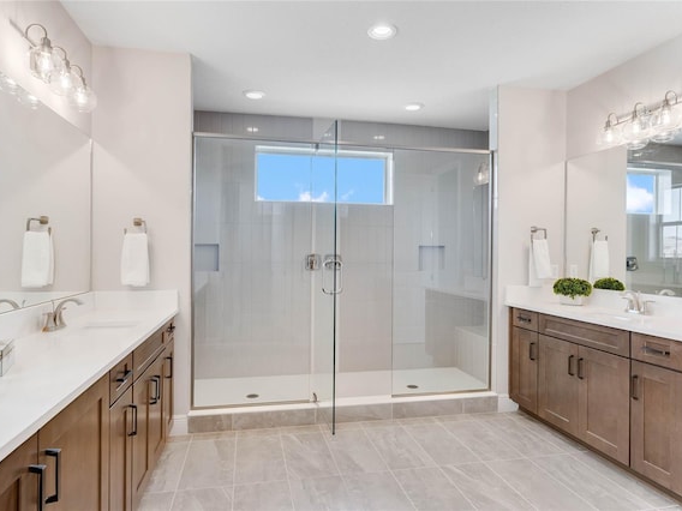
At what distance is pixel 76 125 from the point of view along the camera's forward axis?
2437mm

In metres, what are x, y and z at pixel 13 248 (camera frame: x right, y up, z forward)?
(-1.50, 0.03, 1.82)

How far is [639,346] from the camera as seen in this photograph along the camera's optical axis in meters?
2.23

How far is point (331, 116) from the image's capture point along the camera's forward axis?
159 inches

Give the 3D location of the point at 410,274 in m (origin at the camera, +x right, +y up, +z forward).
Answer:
(0.62, -0.17, 3.69)

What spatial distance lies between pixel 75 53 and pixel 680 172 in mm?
3735

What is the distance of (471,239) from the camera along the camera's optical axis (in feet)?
11.6

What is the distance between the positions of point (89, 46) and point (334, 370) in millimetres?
2734

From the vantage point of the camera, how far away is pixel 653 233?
8.81ft

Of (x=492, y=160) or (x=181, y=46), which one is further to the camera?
(x=492, y=160)

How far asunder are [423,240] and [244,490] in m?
2.39

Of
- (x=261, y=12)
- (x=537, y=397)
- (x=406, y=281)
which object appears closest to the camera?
(x=261, y=12)

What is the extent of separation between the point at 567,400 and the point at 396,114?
286 cm

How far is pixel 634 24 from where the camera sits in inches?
96.4

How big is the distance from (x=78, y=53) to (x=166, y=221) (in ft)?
3.70

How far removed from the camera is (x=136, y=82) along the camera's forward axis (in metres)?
2.71

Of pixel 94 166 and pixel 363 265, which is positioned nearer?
pixel 94 166

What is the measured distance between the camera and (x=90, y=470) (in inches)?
51.6

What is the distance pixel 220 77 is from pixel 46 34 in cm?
128

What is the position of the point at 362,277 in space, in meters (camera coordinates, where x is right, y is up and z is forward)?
(0.19, -0.21, 3.76)

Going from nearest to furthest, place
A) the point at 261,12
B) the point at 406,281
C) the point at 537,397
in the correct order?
the point at 261,12 → the point at 537,397 → the point at 406,281

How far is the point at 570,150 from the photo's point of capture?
3.38 m
